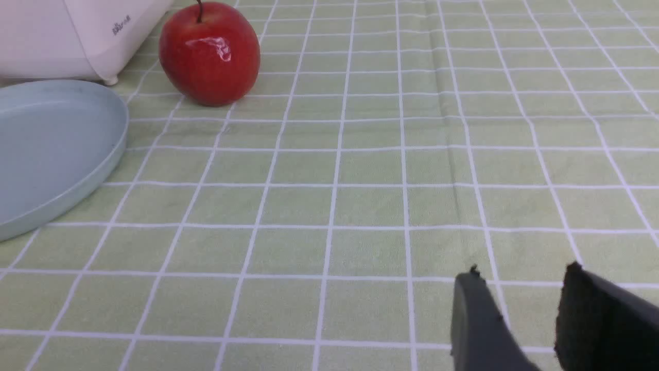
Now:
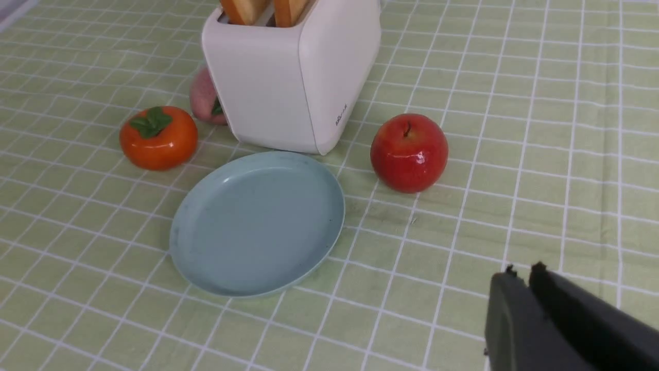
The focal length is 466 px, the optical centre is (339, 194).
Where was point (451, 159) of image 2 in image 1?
[270, 73]
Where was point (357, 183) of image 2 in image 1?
[154, 106]
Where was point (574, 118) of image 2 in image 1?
[397, 28]
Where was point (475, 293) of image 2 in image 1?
[309, 185]
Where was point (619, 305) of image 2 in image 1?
[472, 166]
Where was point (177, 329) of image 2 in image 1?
out of view
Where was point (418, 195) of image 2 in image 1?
[232, 106]
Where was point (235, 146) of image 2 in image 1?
out of view
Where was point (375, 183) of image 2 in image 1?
[176, 103]
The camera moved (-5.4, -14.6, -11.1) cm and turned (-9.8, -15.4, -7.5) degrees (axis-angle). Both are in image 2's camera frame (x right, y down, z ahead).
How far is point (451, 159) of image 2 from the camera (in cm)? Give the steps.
Match in image 1: (270, 73)
Lens distortion: small
With the camera's turn undone = (270, 73) rotated by (9.8, 15.4, 7.5) degrees = (419, -18)
Shift in y = -18 − 159 = -177 px
Pixels from centre = -18 − 194 = -212 px
Depth = (focal length × move down − pixels from centre × move ahead) ÷ shift = (466 × (-14.6) − (-212) × (-11.1)) ÷ (-177) = (-6803.6 − 2353.2) ÷ (-177) = -9156.8 ÷ (-177) = 51.7 cm
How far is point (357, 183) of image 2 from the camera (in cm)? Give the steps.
Match in image 1: (154, 106)
Lens distortion: small
With the camera's turn undone = (154, 106) rotated by (9.8, 15.4, 7.5) degrees = (300, 13)
Shift in y = 13 − 183 = -170 px
Pixels from centre = 13 − 194 = -181 px
Depth = (focal length × move down − pixels from centre × move ahead) ÷ shift = (466 × (-14.6) − (-181) × (-11.1)) ÷ (-170) = (-6803.6 − 2009.1) ÷ (-170) = -8812.7 ÷ (-170) = 51.8 cm
